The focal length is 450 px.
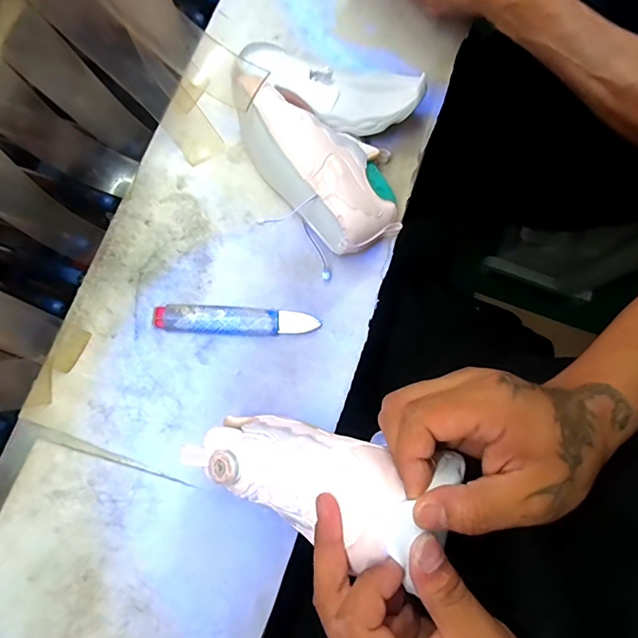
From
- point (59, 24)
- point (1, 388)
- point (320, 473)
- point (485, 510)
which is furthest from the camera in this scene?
point (1, 388)

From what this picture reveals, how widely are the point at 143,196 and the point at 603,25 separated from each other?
1.558ft

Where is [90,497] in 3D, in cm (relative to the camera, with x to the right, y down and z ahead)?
(-21.6, 17.0, 43.0)

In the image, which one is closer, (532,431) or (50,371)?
(532,431)

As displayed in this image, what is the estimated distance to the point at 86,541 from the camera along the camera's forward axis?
422mm

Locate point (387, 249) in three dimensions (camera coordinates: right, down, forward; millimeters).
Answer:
(73, -74, 482)

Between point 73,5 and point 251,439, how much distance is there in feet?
1.22

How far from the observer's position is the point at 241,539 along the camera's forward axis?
424 millimetres

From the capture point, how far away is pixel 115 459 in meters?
0.44

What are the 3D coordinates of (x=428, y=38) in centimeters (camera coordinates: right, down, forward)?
(12.6, -32.3, 52.2)

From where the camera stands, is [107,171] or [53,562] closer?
[53,562]

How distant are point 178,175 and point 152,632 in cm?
44.8

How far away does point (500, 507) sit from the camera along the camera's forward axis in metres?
0.23

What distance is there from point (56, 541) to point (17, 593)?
0.05m

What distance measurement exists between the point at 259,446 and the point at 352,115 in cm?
33.9

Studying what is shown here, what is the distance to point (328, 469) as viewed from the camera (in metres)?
0.29

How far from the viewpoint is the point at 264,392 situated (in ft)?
1.47

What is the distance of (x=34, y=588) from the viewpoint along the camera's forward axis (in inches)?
16.29

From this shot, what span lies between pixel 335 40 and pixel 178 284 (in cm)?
34.1

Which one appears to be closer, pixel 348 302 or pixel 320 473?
pixel 320 473

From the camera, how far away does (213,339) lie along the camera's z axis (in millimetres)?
462

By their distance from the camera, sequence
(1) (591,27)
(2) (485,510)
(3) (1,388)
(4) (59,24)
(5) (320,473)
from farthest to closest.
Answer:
(3) (1,388) > (1) (591,27) > (4) (59,24) > (5) (320,473) > (2) (485,510)

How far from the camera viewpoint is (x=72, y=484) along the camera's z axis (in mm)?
432
